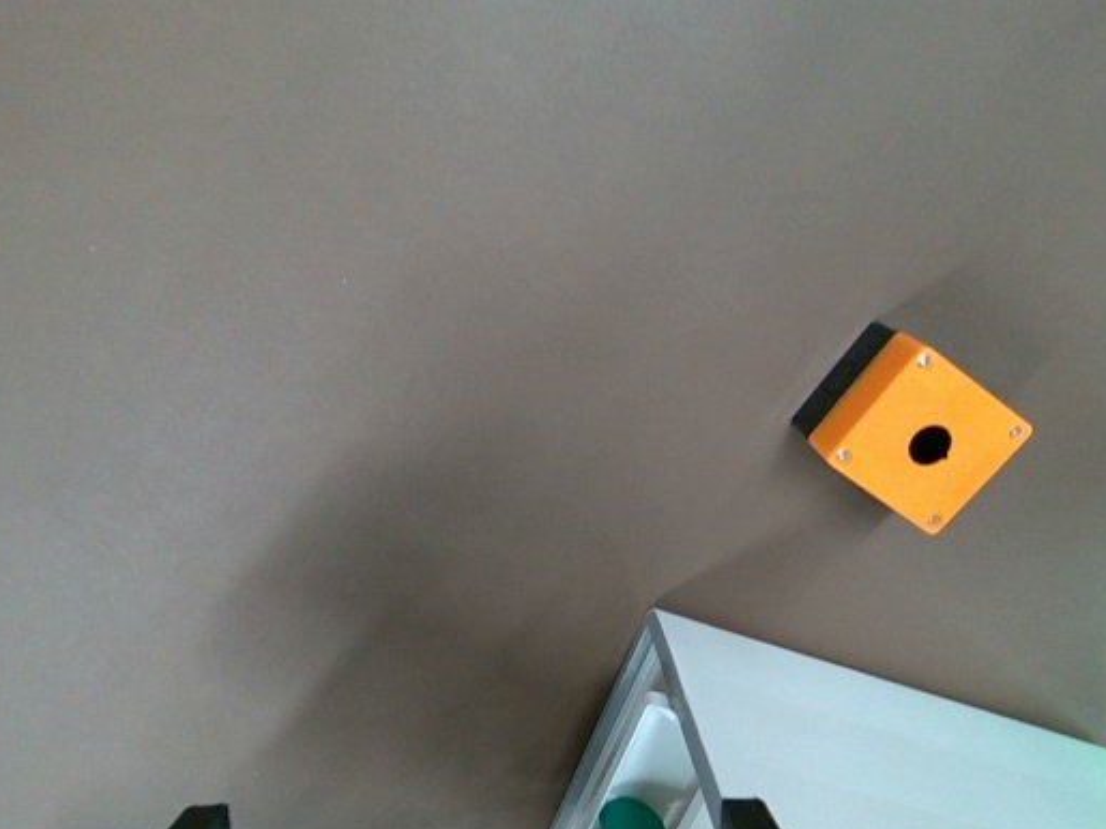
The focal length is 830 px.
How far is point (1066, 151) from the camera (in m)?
0.41
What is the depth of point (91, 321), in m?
0.44
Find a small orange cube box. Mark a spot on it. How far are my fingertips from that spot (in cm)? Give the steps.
Where the fingertips would meet: at (476, 817), depth ≈ 16.4 cm
Small orange cube box: at (896, 419), depth ≈ 40.6 cm
Forward = object depth − fingertip depth = 40.6 − 16.4 = 24.2 cm
Right of the fingertips ≈ 19.0 cm
Down from the fingertips ≈ -10.6 cm
Total distance = √(forward² + right² + down²) = √(24.2² + 19.0² + (-10.6)²) = 32.5 cm
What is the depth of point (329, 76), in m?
0.39
